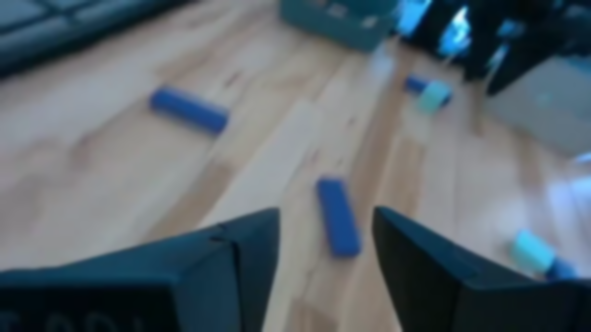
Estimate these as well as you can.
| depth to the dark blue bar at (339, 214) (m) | 0.264 |
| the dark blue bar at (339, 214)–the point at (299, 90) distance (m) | 0.194 |
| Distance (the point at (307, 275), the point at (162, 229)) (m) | 0.117 |
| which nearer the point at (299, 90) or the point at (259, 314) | point at (259, 314) |
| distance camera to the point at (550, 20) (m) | 0.277 |
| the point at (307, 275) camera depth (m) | 0.235 |
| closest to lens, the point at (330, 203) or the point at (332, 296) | point at (332, 296) |
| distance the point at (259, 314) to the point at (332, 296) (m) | 0.169 |
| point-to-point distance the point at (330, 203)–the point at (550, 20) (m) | 0.268 |
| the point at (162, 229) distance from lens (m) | 0.226 |
